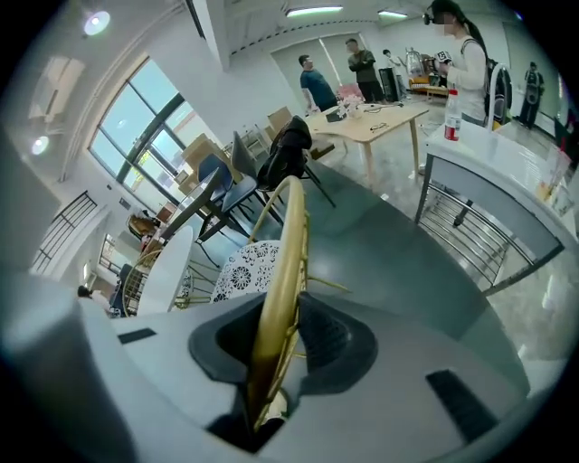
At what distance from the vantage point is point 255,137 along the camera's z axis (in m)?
3.563

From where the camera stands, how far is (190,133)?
303.7 cm

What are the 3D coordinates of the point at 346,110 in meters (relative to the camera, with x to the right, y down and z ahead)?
(0.523, -1.103, 0.973)

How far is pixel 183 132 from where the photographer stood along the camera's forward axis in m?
2.943

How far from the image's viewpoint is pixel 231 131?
3280 millimetres

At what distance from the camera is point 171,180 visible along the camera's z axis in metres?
3.584

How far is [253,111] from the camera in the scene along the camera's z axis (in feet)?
10.223

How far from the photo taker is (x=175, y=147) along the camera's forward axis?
3.112m

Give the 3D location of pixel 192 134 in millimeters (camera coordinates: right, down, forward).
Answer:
(-2897, -2855, 3070)

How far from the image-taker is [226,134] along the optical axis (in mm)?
3281

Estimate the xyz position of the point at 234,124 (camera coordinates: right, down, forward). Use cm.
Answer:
(-156.3, -302.4, 318.9)

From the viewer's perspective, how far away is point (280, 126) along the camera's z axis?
11.266 ft
